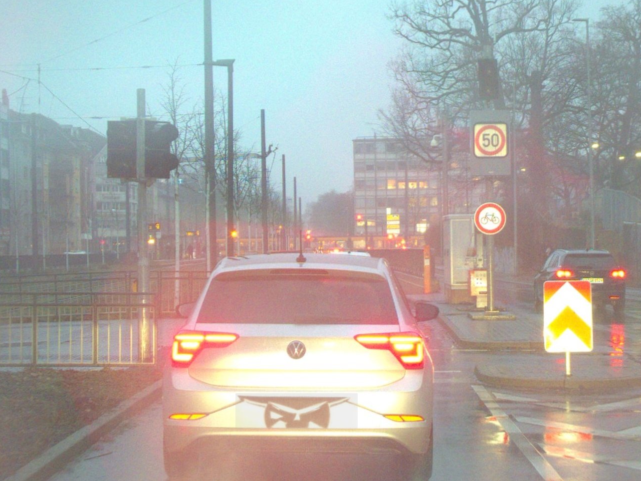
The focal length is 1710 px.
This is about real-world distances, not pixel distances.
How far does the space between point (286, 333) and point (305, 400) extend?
402 mm

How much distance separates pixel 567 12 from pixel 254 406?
2296 cm

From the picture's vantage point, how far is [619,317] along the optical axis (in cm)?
1815

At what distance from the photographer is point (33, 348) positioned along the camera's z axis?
1975 centimetres

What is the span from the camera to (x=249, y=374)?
9.92m

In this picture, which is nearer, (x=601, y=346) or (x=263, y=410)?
(x=263, y=410)

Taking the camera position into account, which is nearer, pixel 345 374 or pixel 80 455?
pixel 345 374

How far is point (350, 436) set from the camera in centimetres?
991

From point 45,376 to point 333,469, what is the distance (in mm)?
9562

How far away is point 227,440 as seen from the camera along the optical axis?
9853 mm

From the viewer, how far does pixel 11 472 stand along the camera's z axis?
1045 cm

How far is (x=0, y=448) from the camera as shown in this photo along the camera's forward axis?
461 inches

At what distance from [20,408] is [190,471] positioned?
17.4 feet

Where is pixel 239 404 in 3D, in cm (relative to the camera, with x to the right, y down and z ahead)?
(-47, 94, 986)

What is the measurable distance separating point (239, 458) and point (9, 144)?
74.5 feet

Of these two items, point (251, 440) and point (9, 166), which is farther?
point (9, 166)

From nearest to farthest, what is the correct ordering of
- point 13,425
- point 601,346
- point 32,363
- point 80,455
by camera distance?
point 80,455 → point 13,425 → point 601,346 → point 32,363

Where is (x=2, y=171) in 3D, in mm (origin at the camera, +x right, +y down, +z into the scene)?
(-5841, -1249, 31593)

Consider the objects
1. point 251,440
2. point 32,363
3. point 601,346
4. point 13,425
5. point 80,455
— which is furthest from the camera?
point 32,363

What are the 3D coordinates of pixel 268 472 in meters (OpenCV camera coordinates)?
(-0.30, 1.32, 9.83)

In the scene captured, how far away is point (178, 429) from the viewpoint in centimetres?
1000

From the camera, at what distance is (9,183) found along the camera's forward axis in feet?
104

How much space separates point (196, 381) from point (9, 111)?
2265 centimetres
